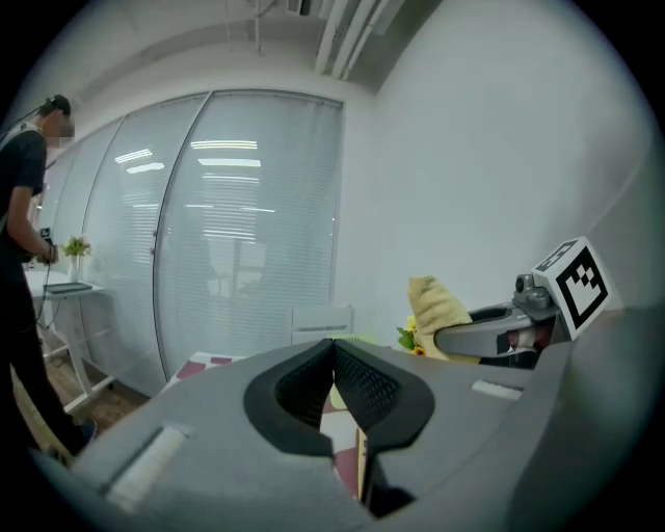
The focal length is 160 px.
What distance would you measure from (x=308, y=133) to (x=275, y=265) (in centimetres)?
91.3

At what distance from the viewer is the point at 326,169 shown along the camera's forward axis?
90.5cm

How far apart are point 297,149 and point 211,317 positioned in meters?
1.127

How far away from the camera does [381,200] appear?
0.923m

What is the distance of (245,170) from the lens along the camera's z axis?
772mm

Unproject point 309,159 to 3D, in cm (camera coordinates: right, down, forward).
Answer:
(-15.3, -66.2, 87.9)

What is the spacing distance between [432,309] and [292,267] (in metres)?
0.756

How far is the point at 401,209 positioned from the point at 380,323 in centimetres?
62.9

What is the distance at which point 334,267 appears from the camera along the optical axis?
88.6cm

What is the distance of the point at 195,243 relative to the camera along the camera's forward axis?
2.271 ft

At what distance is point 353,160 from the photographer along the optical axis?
3.060 feet

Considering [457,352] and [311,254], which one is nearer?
[457,352]

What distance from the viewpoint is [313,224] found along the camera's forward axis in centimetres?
87.0

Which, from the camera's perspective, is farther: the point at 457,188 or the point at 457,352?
the point at 457,188

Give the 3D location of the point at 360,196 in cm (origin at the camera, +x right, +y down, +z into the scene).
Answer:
(16.8, -42.2, 93.2)

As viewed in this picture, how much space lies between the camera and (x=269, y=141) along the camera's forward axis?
0.812 m

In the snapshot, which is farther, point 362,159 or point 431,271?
point 362,159
